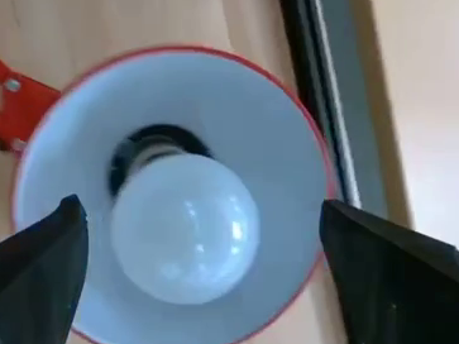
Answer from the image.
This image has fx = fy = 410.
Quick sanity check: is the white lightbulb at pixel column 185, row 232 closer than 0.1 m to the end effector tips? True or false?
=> True.
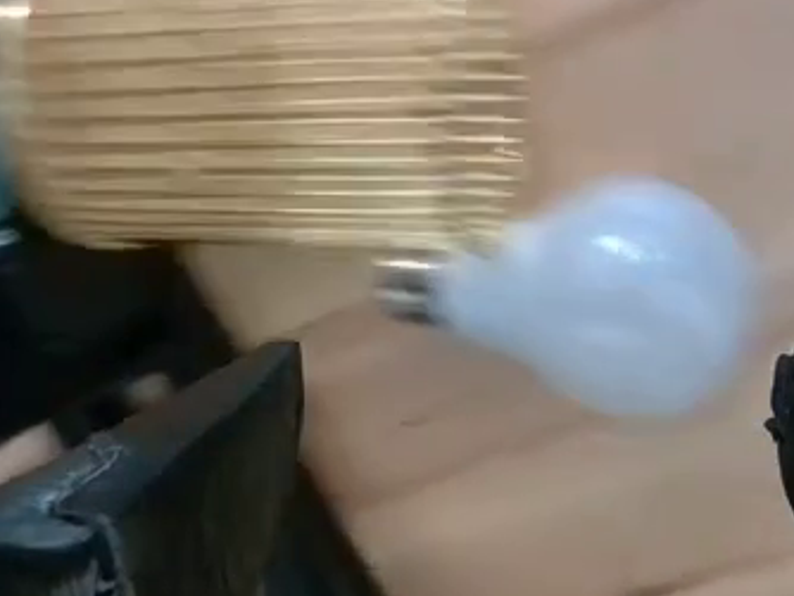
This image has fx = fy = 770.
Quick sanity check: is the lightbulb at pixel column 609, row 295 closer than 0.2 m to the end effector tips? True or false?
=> True.
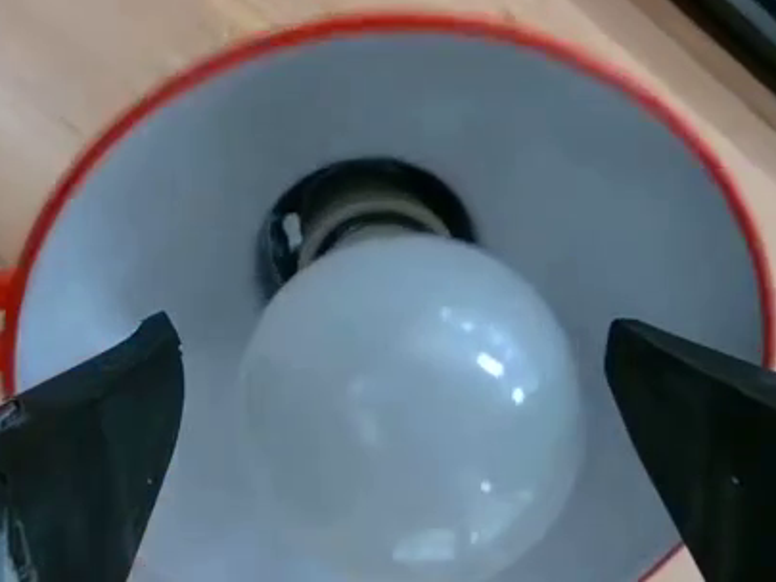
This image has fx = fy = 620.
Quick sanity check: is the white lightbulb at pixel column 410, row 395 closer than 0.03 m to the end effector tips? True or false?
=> True.
